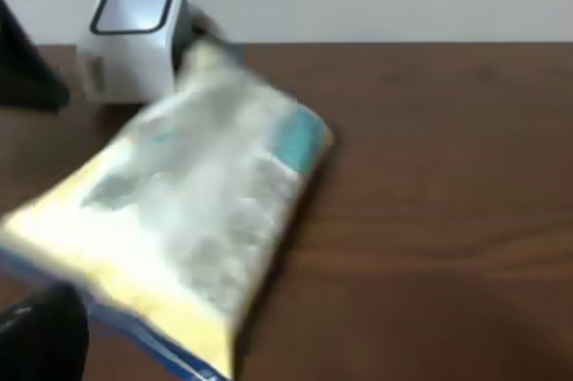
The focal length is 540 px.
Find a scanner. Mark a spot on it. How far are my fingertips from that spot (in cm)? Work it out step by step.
Where the fingertips would meet: pixel (344, 319), depth: about 9.5 cm
Scanner: pixel (132, 37), depth: about 48.2 cm
Ahead = object depth - fingertip depth = 48.2 - 9.5 = 38.7 cm
Right of the fingertips: about -19.1 cm
Down from the fingertips: about -11.3 cm
Distance = sqrt(ahead^2 + right^2 + down^2) = sqrt(38.7^2 + (-19.1)^2 + (-11.3)^2) = 44.6 cm
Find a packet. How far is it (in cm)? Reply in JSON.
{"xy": [179, 216], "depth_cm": 26.6}
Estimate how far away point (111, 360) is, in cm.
27.5
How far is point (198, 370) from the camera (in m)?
0.249
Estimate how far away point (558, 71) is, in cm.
53.4
